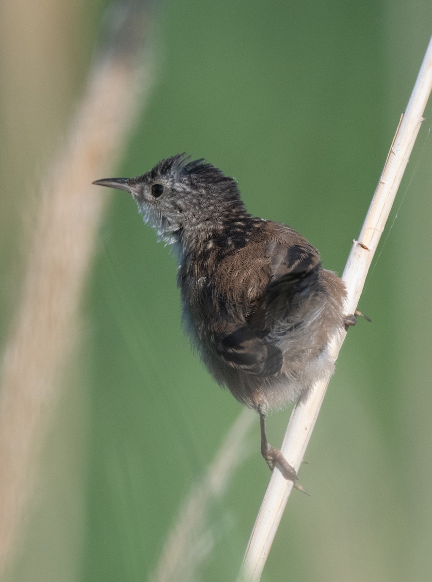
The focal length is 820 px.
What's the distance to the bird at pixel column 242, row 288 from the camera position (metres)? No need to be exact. The bird at pixel column 242, row 288 sits about 0.23 m away.
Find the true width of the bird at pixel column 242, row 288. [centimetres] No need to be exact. About 4 cm, judging by the image.
